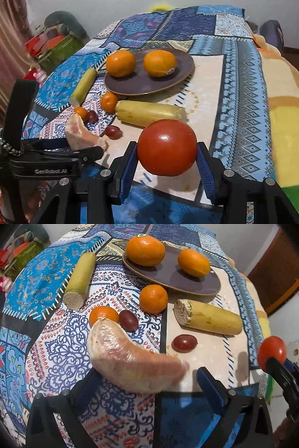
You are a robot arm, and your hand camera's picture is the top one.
the red tomato near x=167, y=147 width across: 1.9 inches
depth at the green basket near x=58, y=49: 42.6 inches
3D distance between the patterned blue patchwork cloth near x=235, y=73 and the red tomato near x=167, y=147: 8.7 inches
